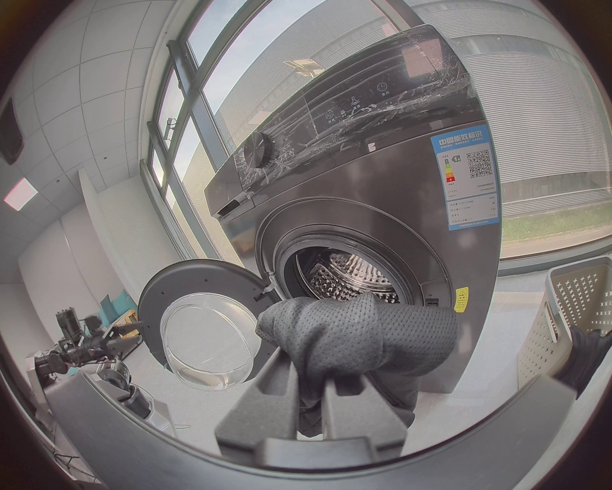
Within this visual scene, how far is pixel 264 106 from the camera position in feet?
2.78

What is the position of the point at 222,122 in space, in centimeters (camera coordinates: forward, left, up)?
(111.8, 72.0, 103.6)

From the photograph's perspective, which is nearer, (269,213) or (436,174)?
(436,174)

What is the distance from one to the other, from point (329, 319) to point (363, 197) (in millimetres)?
177

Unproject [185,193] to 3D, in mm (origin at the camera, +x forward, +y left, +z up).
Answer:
(2193, 1905, 807)

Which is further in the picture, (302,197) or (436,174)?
(302,197)

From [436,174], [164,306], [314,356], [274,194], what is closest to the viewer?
[314,356]

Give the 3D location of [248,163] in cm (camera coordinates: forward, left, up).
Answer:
(25.6, 9.8, 13.7)

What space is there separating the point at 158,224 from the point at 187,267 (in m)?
3.74

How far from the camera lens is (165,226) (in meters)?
2.86

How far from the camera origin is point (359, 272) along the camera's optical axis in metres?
0.62

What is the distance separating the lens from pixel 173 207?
273.2 centimetres

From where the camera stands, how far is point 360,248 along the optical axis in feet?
0.83

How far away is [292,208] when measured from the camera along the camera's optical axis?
0.29m

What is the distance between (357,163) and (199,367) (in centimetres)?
64.9

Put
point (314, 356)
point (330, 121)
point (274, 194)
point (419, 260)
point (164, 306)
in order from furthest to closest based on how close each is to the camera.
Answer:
point (164, 306) > point (274, 194) > point (419, 260) > point (330, 121) > point (314, 356)

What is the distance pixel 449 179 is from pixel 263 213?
1.004 feet

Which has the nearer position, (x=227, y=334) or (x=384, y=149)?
(x=384, y=149)

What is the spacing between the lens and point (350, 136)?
16.9 centimetres

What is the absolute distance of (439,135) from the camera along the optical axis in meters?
0.12

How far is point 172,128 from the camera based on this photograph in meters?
1.43

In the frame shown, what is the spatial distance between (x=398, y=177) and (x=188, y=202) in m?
2.96

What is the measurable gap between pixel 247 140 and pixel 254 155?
1.27 inches
